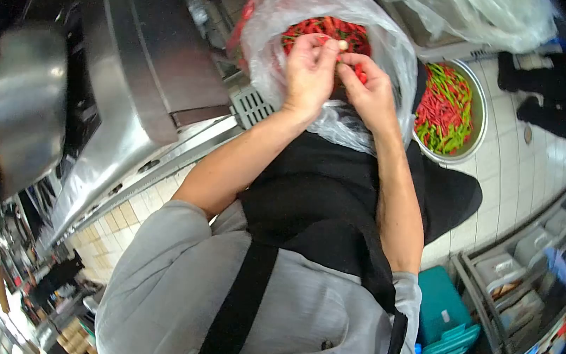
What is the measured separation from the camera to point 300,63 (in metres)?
0.273

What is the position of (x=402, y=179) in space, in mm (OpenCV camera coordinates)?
(185, 3, 299)

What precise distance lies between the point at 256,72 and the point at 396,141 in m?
0.251

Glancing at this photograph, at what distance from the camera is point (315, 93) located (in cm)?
28.4

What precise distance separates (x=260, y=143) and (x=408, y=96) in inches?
10.58

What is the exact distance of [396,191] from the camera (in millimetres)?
304

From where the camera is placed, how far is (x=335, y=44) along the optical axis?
0.273 metres

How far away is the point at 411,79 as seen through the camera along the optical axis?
294 millimetres

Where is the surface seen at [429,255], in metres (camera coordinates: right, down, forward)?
(0.904, 0.465, 1.038)

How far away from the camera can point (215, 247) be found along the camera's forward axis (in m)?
0.206

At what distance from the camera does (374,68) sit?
0.885ft

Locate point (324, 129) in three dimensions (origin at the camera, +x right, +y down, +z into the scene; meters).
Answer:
(0.070, -0.081, 0.354)

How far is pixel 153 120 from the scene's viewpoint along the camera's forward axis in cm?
20.4

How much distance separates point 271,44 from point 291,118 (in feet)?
0.571

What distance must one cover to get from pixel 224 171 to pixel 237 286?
0.190 metres

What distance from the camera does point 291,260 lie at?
0.685 feet

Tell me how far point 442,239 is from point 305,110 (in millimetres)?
1256
